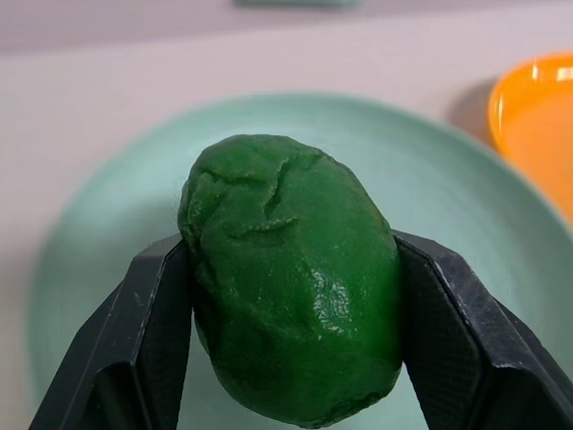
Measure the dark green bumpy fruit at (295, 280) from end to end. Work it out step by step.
Physical size ≈ 6.6 cm
Endpoints: (269, 135), (322, 426)
Size in pixels = √((322 - 269)² + (426 - 135)²) = 296 px
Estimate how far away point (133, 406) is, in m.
0.06
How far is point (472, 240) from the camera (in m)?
0.16
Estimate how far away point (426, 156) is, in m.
0.19
